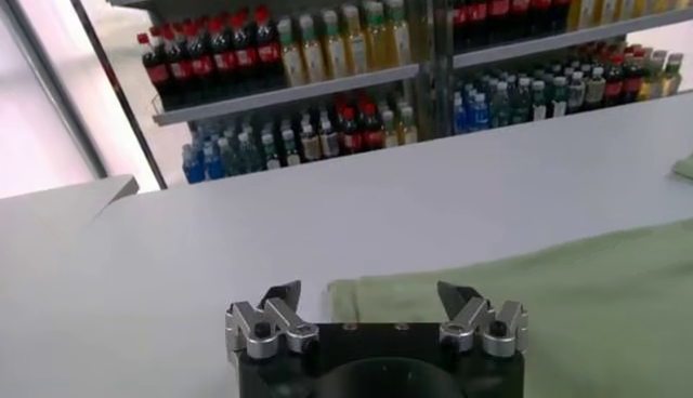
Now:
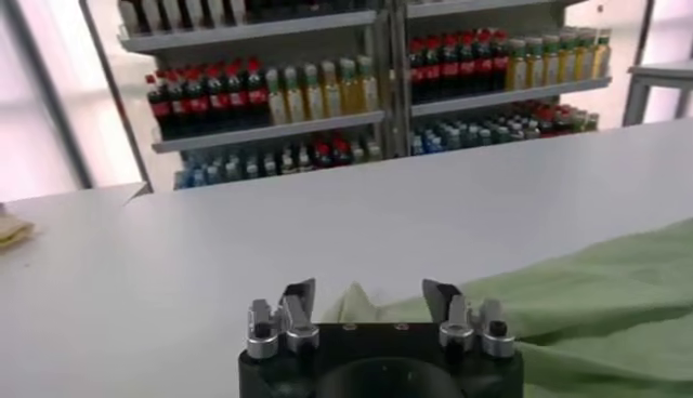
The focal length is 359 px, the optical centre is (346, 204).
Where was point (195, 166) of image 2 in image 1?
[204, 137]
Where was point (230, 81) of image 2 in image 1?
[235, 36]
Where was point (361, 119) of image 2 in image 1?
[391, 75]
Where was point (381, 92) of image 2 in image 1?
[414, 40]
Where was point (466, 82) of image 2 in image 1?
[518, 23]
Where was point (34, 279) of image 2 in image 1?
out of view
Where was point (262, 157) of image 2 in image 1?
[278, 124]
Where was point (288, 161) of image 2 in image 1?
[308, 129]
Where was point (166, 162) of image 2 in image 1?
[171, 135]
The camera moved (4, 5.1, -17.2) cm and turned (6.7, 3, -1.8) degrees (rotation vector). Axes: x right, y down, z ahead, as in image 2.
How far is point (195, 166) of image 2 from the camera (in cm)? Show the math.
Same point in image 1: (204, 137)
Lens distortion: small
Without the rotation = (204, 137) rotated by (-6.7, -3, 1.8) degrees = (186, 174)
Disparity in x = 186 − 195 = -9 px, too small to triangulate
Depth by eye ≈ 155.0 cm
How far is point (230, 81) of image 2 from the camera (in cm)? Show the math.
Same point in image 1: (235, 36)
Lens distortion: small
Without the rotation = (235, 36) rotated by (-6.7, -3, 1.8) degrees = (224, 79)
Disparity in x = 224 − 230 = -6 px, too small to triangulate
Depth by eye ≈ 131.6 cm
